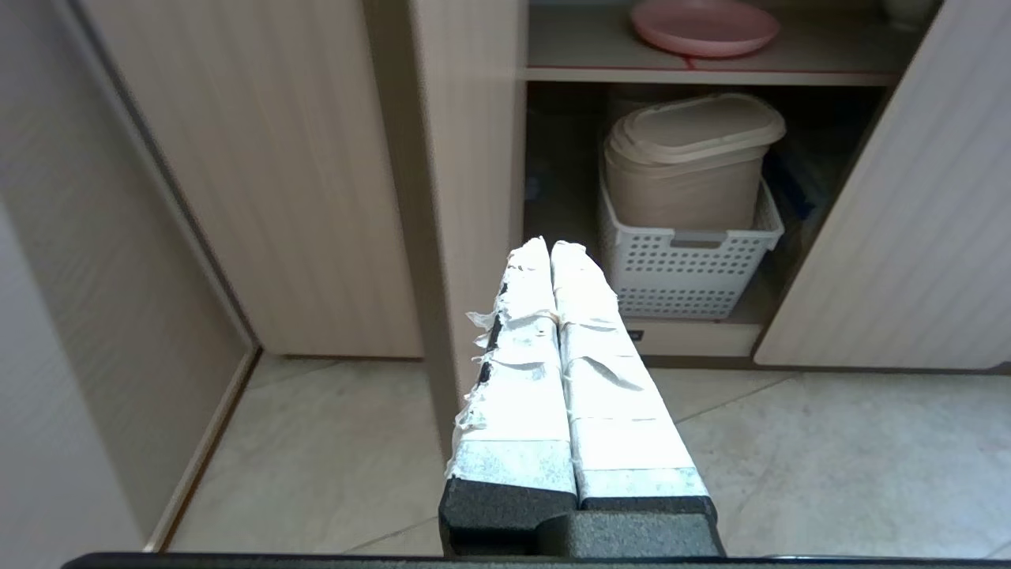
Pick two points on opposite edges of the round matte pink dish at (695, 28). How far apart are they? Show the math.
Actual span ~ 19.4 cm
Edges: (635, 28), (779, 28)
Span in pixels = 779 - 635 = 144 px
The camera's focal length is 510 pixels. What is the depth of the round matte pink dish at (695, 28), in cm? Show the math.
Depth = focal length * actual span / span in pixels = 510 * 19.4 / 144 = 68.7 cm
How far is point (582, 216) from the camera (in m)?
1.10
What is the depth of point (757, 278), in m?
0.93
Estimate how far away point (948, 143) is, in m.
0.57
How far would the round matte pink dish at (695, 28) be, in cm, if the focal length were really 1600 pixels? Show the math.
Depth = focal length * actual span / span in pixels = 1600 * 19.4 / 144 = 215.6 cm
